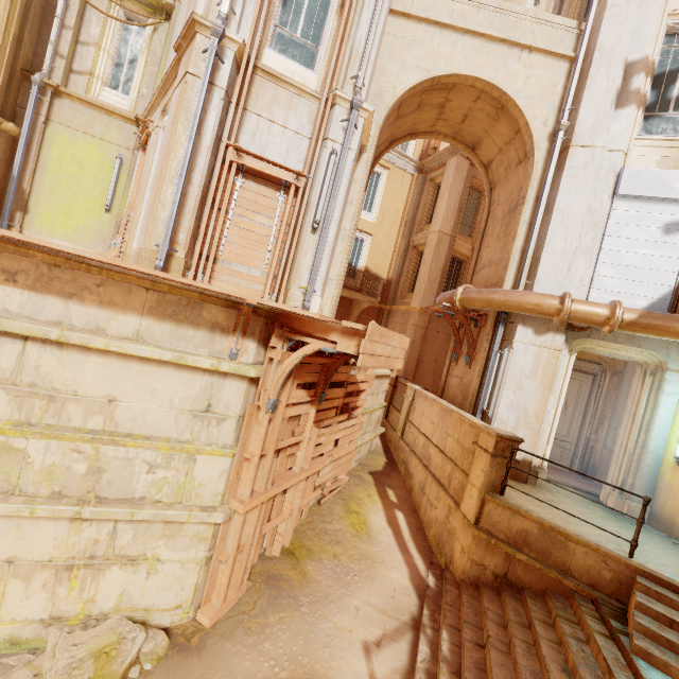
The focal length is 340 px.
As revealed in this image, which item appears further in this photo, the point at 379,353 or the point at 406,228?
the point at 406,228

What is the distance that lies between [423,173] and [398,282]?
647 centimetres

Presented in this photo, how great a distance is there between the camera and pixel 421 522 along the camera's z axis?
883cm

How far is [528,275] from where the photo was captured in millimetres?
8406

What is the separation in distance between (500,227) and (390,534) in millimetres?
8774

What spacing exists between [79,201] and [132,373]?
340 inches

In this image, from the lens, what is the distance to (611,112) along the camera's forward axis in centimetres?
778

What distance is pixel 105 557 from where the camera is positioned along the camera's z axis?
183 inches

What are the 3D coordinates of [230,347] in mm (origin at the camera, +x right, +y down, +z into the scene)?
(-1578, 115, 4926)

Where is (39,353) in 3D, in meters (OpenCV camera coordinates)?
(-3.73, 0.18, 4.23)

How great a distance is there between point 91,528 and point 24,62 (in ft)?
40.1

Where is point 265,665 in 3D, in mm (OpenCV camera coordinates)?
(-1024, 4531, 4715)

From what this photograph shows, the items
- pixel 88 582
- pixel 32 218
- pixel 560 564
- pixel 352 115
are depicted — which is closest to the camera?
pixel 88 582

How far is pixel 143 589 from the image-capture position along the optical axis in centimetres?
485

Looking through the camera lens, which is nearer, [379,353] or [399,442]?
[379,353]

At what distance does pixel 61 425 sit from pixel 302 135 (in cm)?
672

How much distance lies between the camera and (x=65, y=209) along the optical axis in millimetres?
9945

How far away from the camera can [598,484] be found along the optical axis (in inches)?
356

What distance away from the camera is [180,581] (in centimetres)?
501

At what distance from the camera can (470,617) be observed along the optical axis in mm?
5598

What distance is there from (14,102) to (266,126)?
7.91m

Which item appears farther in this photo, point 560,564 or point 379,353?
point 560,564

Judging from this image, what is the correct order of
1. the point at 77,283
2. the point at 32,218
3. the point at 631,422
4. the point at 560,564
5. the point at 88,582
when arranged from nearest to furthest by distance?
1. the point at 77,283
2. the point at 88,582
3. the point at 560,564
4. the point at 631,422
5. the point at 32,218
